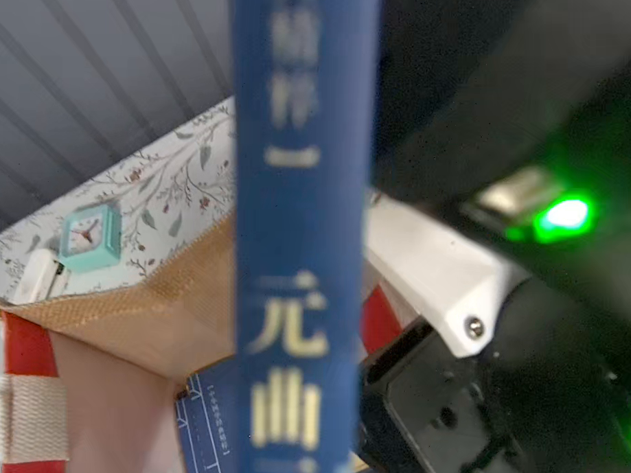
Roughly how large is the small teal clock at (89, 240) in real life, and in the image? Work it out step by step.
Real size ≈ 7.0 cm
Opposite edges: (89, 207), (89, 270)
Size in pixels = 270 - 207 = 63 px
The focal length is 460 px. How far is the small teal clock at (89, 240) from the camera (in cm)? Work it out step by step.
Distance from the camera = focal length × real size / size in pixels = 460 × 7.0 / 63 = 51.1 cm
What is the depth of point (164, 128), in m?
0.601
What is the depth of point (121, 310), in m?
0.246
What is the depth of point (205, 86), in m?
0.578
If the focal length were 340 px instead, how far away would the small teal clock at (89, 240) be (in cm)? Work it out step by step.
Distance from the camera = focal length × real size / size in pixels = 340 × 7.0 / 63 = 37.8 cm
